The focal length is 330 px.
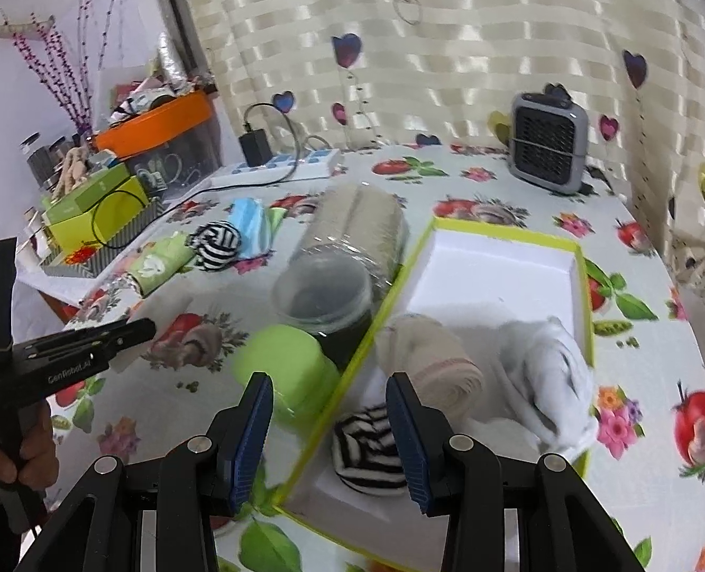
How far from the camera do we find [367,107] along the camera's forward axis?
1.766 ft

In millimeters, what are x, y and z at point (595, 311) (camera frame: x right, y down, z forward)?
(216, 20, 229)

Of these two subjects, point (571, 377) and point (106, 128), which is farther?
point (106, 128)

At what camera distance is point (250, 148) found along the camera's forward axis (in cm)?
54.6

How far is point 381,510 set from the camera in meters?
0.153

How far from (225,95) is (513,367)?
73.4 cm

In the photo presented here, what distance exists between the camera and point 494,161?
1.602 ft

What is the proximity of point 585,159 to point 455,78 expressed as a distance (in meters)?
0.255

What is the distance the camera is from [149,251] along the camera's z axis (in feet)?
1.252

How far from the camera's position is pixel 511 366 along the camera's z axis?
16.2 cm

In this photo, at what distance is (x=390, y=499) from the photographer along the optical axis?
0.516 ft

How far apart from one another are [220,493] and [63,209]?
725 mm

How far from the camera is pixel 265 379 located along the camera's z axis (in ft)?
0.352

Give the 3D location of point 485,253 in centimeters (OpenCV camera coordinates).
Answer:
(13.1, -3.3, 30.0)

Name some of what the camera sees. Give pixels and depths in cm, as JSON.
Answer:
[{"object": "striped sock ball", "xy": [365, 452], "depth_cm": 16.0}, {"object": "beige roll", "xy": [428, 362], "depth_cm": 15.8}]

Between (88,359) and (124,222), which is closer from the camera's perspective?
(88,359)

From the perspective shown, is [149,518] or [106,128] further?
[106,128]

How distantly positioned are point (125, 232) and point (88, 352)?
1.545 ft
